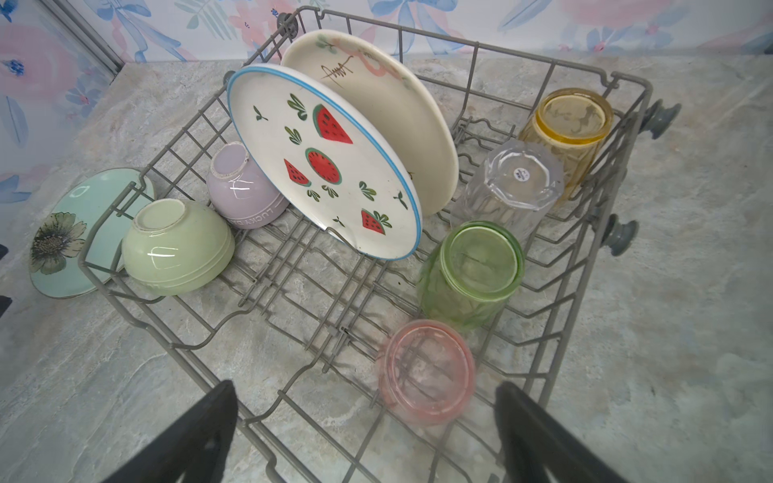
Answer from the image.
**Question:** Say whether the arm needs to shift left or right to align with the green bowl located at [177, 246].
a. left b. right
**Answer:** a

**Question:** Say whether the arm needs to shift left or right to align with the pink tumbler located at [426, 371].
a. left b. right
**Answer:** b

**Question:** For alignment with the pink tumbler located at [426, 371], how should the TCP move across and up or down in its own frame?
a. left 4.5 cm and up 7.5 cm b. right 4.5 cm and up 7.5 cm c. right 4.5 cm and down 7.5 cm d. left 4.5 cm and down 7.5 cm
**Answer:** c

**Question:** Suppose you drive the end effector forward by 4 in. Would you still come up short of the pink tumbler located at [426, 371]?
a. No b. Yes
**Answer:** a

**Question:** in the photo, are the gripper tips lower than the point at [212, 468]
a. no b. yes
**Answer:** a

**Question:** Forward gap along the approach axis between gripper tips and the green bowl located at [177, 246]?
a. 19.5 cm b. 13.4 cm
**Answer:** a

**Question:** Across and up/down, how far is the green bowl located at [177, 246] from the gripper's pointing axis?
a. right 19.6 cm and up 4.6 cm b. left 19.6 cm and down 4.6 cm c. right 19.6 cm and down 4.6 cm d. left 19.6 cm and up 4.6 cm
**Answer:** b

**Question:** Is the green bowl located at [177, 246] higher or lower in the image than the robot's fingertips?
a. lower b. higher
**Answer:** b

